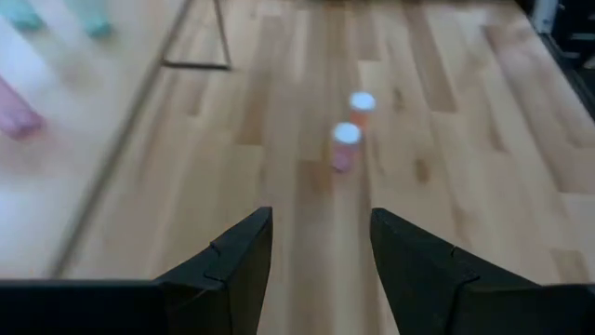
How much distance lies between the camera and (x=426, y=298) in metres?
0.070

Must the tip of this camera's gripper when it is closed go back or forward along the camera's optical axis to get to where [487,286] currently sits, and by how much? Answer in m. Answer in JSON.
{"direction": "back", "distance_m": 0.053}

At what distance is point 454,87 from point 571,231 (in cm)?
23.2

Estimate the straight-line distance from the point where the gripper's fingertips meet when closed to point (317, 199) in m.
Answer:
0.231

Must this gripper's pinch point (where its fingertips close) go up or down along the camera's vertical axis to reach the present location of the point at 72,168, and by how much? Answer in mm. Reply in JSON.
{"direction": "up", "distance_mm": 20}

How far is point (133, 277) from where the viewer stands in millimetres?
291

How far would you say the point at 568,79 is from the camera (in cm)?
45.5

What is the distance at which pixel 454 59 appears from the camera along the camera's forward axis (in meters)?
0.479

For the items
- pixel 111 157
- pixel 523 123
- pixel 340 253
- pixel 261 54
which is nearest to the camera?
pixel 111 157

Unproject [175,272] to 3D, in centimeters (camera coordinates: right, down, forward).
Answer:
(-2.5, 2.1, 6.1)

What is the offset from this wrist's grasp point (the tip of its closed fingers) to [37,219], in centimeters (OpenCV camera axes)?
(-15.2, 0.8, 5.2)

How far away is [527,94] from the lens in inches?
17.20

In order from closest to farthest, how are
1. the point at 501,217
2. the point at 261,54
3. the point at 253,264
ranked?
the point at 253,264, the point at 501,217, the point at 261,54

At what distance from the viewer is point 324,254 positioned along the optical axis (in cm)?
30.6

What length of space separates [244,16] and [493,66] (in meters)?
0.424

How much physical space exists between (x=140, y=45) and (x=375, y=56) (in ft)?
1.151

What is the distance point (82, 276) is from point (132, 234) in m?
0.057

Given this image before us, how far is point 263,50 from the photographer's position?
1.584ft

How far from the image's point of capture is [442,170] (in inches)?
14.30

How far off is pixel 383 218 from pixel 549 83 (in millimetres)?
522

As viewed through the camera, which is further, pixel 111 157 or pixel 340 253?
pixel 340 253

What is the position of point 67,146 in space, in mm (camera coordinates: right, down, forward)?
(-147, -15, 189)

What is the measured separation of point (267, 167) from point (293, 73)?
17.4 centimetres

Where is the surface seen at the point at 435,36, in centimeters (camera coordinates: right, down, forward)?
(23.3, -22.7, 51.0)

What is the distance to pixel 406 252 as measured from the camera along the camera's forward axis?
0.258ft

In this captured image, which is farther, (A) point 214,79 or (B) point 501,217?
(A) point 214,79

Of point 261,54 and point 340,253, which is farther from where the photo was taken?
point 261,54
